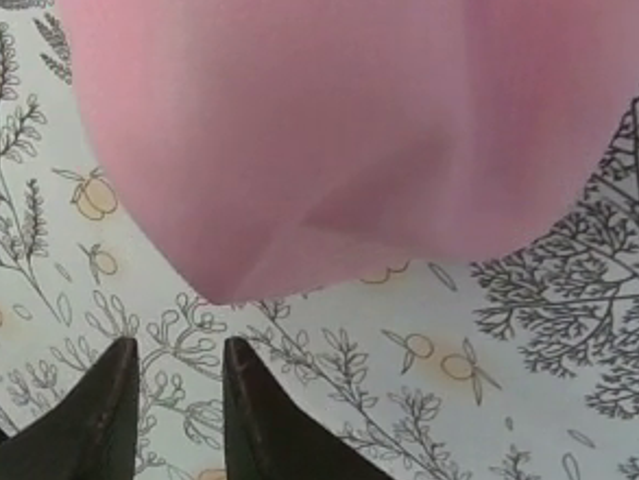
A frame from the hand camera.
what is distance of the spot at (1,149) to the camera
Measure in inches. -> That's 8.0 inches.
Depth estimate for the spot at (511,422), please. Measure in inches. -> That's 7.5 inches.
Of the spot at (310,446) and the spot at (66,108), which sits deeper in the scene? -> Farther: the spot at (66,108)
Estimate depth: the spot at (389,459). Measure in inches. -> I'd estimate 8.3 inches.
